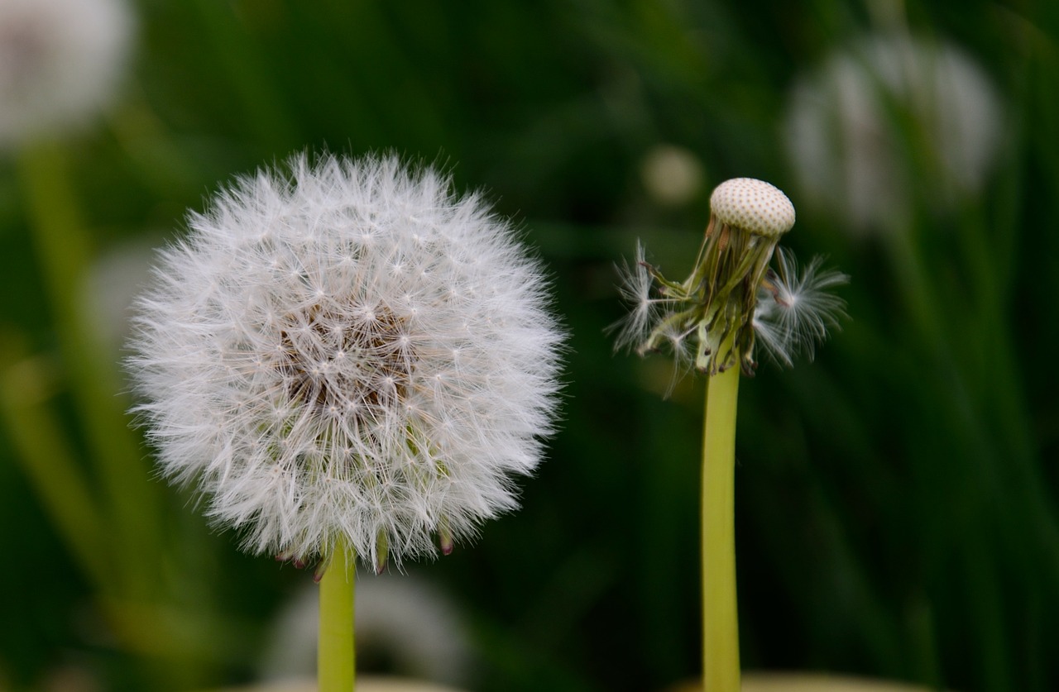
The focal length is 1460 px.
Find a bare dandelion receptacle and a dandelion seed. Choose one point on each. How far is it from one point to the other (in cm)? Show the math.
Bare dandelion receptacle: pixel (730, 288), depth ~ 14.2 cm
Dandelion seed: pixel (348, 360), depth ~ 15.0 cm
Gap in the image plane ~ 3.9 cm
Depth gap = 15.0 - 14.2 = 0.8 cm
Total distance = sqrt(gap in the image plane**2 + depth gap**2) = sqrt(3.9**2 + 0.8**2) = 4.0 cm
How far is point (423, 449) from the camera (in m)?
0.15
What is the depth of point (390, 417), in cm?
14.7
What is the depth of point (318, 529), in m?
0.14
